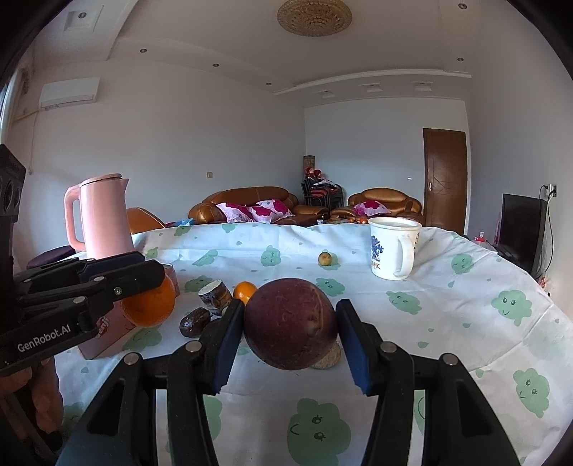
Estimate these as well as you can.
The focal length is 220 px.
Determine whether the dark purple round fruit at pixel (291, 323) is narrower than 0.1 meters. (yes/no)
Yes
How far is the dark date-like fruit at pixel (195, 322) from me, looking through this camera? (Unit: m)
About 0.210 meters
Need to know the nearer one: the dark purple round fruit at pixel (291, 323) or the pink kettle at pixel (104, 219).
The dark purple round fruit
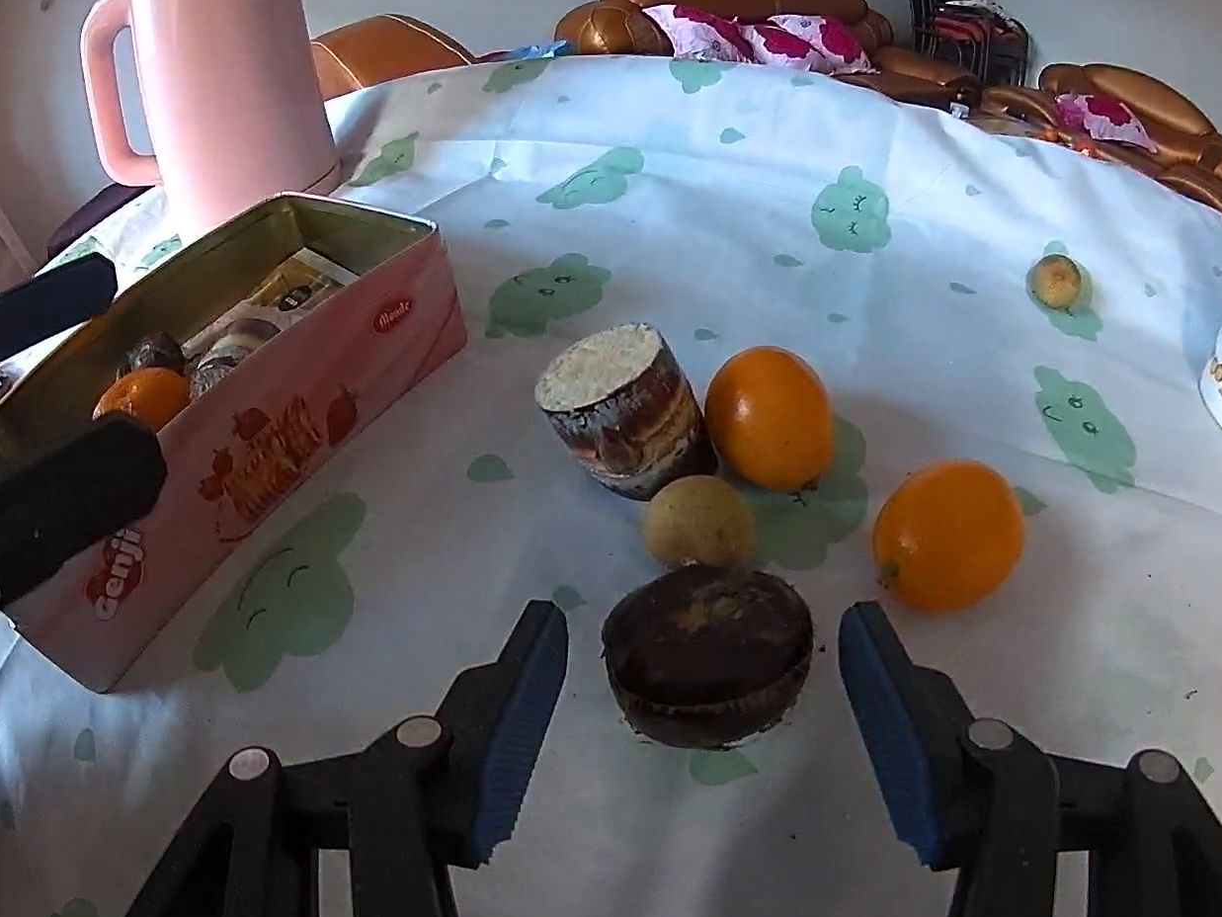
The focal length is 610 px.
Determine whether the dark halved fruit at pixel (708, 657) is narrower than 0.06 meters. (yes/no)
Yes
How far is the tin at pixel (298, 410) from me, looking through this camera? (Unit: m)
About 0.158 meters
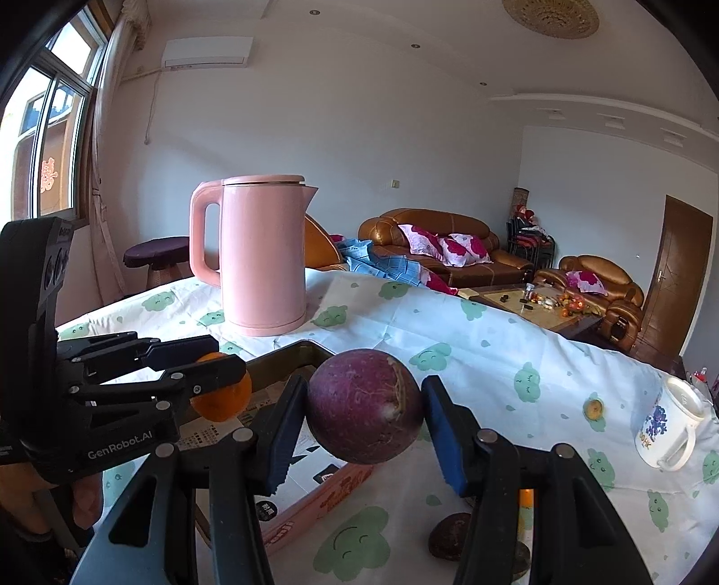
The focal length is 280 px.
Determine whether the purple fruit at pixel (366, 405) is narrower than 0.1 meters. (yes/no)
Yes
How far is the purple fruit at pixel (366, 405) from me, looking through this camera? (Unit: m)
About 0.093 meters
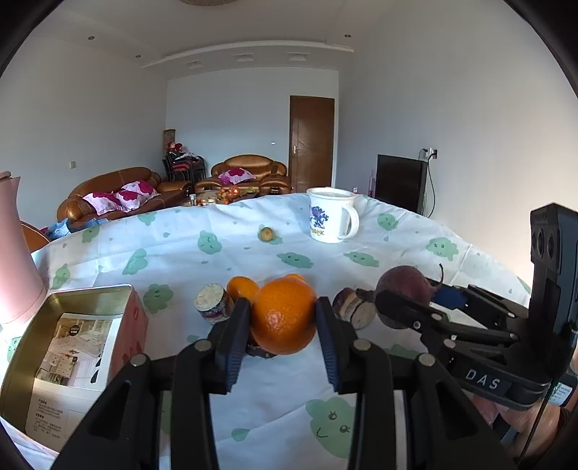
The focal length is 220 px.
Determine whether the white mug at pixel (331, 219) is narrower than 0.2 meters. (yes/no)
Yes
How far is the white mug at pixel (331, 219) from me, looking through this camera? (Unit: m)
About 0.408 meters
